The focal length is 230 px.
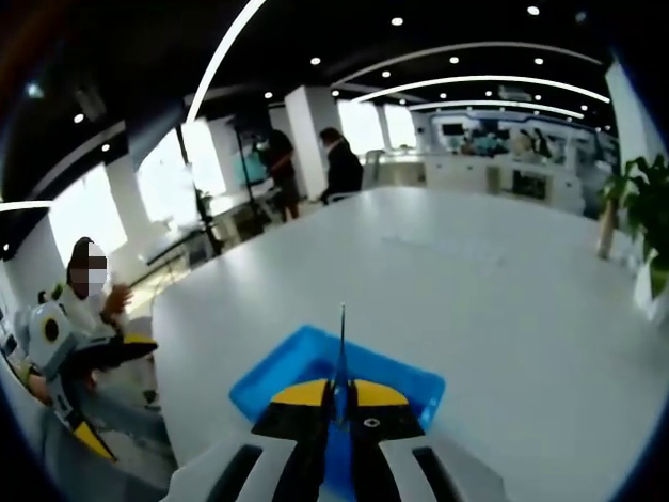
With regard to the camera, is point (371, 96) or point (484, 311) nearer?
point (484, 311)

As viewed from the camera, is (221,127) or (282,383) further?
(221,127)

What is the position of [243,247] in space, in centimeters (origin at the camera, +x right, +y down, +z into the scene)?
(-31.3, -1.7, 74.0)

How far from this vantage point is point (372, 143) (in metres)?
4.804

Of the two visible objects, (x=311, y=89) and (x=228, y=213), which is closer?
(x=228, y=213)

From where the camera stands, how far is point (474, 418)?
0.141 metres

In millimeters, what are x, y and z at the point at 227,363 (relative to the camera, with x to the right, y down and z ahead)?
(-157, 160, 274)

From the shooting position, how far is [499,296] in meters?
0.280

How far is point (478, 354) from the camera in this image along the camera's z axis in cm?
20.7

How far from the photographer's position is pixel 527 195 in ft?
9.369

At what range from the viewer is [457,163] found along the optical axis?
6.891ft

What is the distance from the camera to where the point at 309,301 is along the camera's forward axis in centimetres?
37.9

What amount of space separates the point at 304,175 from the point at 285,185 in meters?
1.792

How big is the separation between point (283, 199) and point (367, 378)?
94.82 inches

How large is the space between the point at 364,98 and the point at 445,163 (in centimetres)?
334.1

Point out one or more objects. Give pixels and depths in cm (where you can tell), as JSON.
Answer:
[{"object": "container", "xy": [303, 371], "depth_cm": 24.1}, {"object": "tweezers", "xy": [340, 338]}]

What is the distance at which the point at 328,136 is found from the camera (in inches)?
71.24

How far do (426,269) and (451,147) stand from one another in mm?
5198
